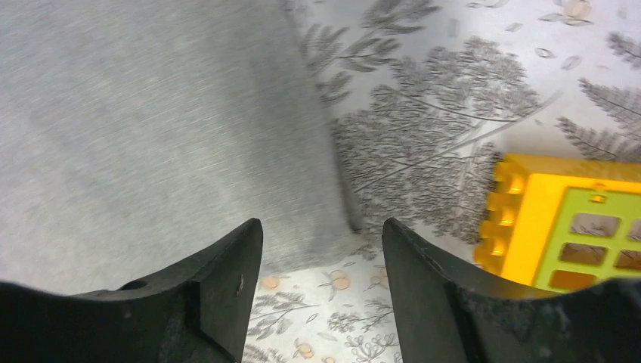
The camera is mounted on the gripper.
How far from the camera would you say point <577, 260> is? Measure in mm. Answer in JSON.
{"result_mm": 144}

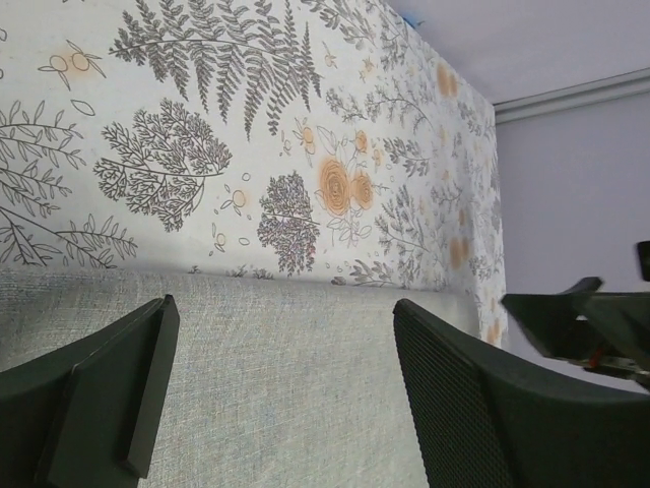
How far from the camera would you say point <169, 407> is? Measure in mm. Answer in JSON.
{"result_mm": 183}

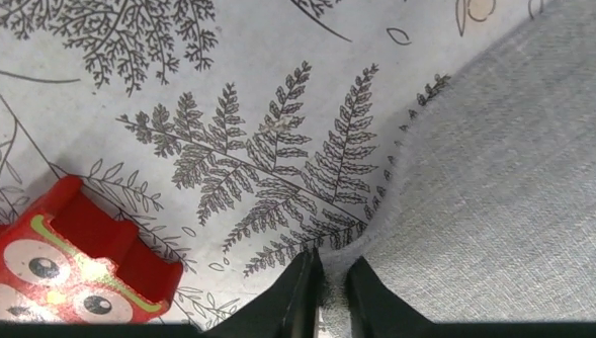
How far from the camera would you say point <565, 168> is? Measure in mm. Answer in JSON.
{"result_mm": 126}

